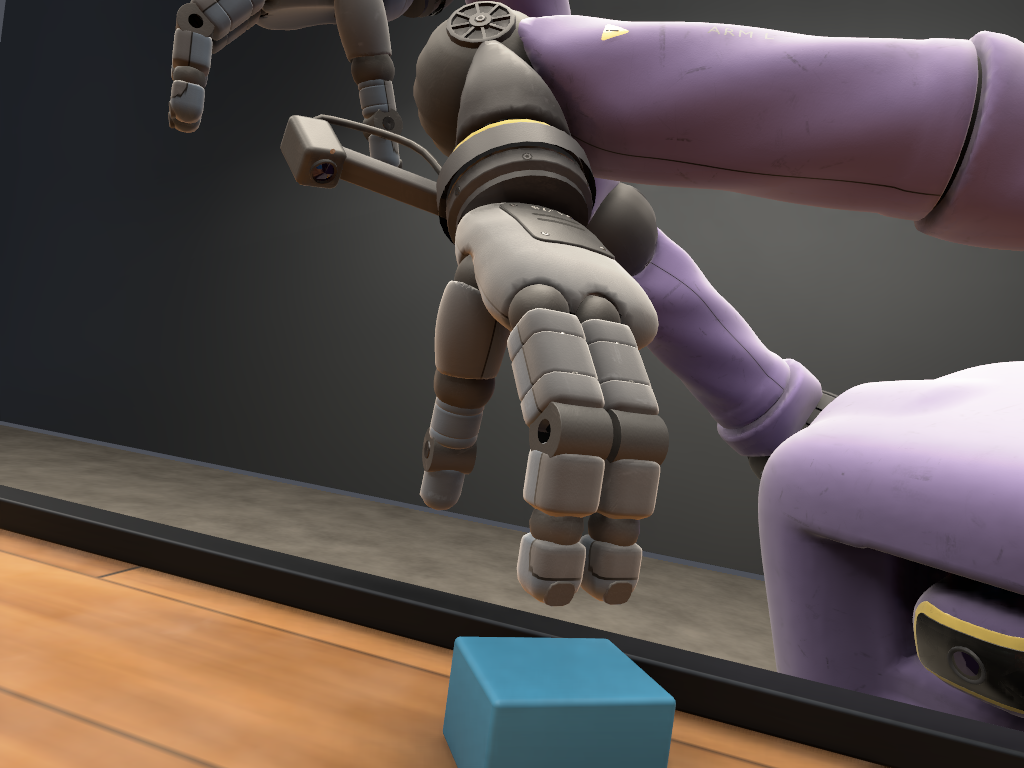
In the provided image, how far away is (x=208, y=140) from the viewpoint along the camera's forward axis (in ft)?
18.86

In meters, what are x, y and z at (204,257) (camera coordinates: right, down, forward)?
(-2.437, -1.002, 5.723)

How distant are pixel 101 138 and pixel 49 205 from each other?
0.77m

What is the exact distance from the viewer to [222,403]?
18.451ft

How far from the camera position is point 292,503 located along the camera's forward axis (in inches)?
180.87

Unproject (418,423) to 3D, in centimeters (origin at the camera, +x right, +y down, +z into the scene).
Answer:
(-65.9, 27.8, 509.0)

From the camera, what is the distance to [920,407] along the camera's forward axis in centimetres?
57.6

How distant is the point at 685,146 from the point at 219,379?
19.159ft

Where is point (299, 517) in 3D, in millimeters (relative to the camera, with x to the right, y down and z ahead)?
(-1248, 784, 4240)

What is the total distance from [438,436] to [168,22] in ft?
22.83

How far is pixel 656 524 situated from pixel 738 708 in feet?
14.45

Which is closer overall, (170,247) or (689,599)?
(689,599)

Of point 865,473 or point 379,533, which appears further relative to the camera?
point 379,533

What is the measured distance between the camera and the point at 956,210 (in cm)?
28.0

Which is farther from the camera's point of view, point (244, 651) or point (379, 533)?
point (379, 533)

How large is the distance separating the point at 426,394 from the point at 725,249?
221.1 centimetres

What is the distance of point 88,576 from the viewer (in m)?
0.36

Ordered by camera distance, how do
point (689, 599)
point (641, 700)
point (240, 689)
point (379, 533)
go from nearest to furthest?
point (641, 700) < point (240, 689) < point (689, 599) < point (379, 533)

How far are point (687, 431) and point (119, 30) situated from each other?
5.70 meters

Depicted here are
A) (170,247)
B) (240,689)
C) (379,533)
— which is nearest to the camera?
(240,689)

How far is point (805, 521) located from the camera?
0.56 metres

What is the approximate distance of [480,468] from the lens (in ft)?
16.18

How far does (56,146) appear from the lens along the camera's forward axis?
6.26 m
